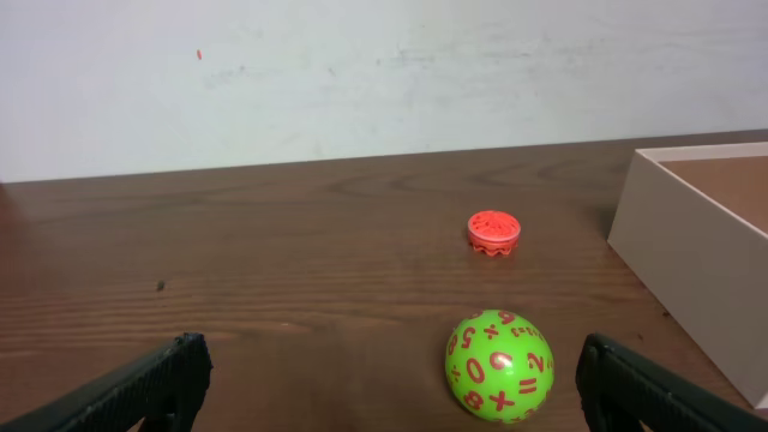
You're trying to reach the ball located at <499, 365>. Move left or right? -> right
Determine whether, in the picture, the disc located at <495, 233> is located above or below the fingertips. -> above
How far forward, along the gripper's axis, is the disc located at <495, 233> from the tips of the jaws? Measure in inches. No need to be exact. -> 10
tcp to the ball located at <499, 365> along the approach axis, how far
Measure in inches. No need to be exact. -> 3
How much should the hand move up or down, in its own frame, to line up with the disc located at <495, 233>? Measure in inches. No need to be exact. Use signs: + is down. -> 4
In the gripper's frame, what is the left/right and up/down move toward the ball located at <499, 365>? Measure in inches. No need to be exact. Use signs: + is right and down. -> 2, 4
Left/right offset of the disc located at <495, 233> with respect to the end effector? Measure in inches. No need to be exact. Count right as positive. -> 4
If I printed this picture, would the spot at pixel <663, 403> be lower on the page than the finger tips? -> yes
